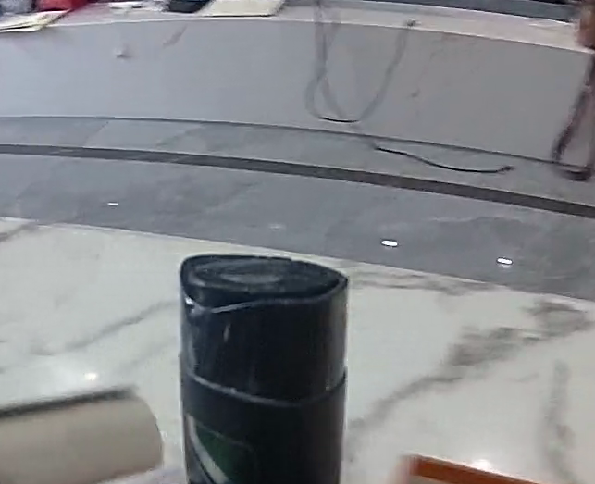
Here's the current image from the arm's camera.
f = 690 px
1. Which of the spot at pixel (472,413) or the spot at pixel (432,115) is the shorter distance from the camera?
[a] the spot at pixel (472,413)
[b] the spot at pixel (432,115)
a
2. Which of the spot at pixel (373,285) or the spot at pixel (58,393) is the shorter distance from the camera?
[a] the spot at pixel (58,393)
[b] the spot at pixel (373,285)
a
3. Find the real distance, not the image one, between the spot at pixel (58,393) and the spot at pixel (311,1).
[a] 711 cm
[b] 158 cm
[c] 335 cm
b
4. distance from camera to the spot at pixel (311,1)?
[a] 184 cm
[b] 330 cm
a
